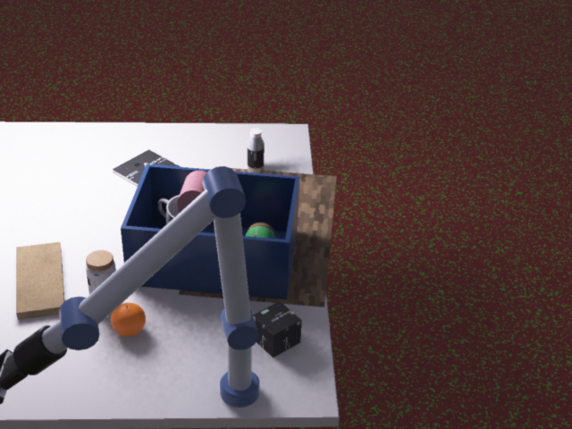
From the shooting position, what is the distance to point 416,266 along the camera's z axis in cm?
332.3

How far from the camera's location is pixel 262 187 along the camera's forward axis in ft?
7.23

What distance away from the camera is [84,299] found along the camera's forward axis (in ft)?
4.97

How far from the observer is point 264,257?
2.01 m

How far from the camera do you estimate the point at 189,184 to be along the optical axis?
2064 millimetres

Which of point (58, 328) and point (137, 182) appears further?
point (137, 182)

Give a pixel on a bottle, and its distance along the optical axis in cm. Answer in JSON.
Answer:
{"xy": [256, 151], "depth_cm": 244.9}

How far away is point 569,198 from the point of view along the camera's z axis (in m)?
3.70

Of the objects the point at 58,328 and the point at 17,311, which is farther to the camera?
the point at 17,311

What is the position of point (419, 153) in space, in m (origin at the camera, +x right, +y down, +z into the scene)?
(0.587, -0.269, 3.943)

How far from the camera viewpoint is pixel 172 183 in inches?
87.63

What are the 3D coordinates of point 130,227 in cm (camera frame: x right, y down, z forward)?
(-34.7, 2.9, 200.6)

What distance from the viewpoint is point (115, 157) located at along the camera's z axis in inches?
99.77

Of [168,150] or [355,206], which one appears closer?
[168,150]

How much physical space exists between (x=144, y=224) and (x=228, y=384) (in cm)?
54.6

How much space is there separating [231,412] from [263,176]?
2.039 ft

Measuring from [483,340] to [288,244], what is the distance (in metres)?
1.29

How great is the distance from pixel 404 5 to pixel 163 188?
3322mm
